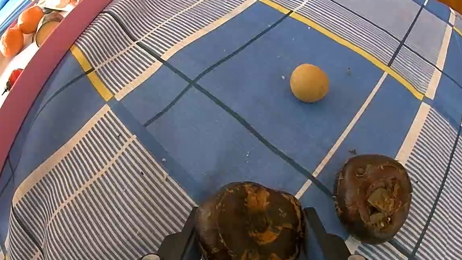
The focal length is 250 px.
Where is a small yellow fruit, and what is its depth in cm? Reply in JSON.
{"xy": [310, 84], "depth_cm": 14.0}
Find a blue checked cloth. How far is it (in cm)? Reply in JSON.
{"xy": [170, 102], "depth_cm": 15.2}
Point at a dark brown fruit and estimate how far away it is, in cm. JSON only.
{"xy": [250, 227], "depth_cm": 9.5}
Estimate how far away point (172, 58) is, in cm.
16.8
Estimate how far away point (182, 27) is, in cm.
18.3
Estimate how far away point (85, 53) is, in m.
0.156
